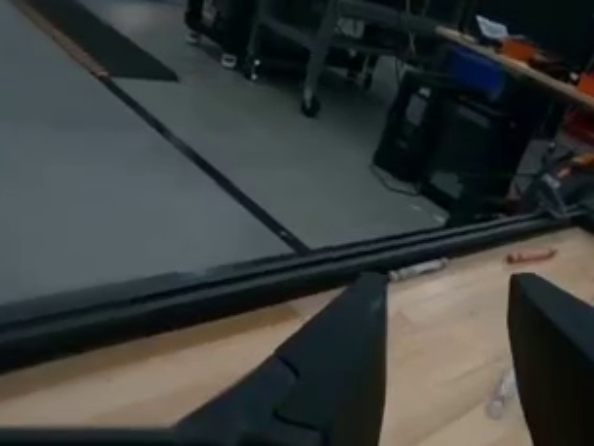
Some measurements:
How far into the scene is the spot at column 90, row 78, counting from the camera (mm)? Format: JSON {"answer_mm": 3264}
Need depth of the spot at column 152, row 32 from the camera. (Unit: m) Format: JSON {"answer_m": 4.483}
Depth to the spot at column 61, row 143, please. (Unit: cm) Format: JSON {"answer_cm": 254.6}
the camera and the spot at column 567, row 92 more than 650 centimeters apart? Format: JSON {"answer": false}
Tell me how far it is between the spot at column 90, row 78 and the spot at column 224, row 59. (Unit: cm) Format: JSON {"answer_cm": 131.1}
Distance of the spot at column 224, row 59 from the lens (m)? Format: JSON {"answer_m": 4.396}
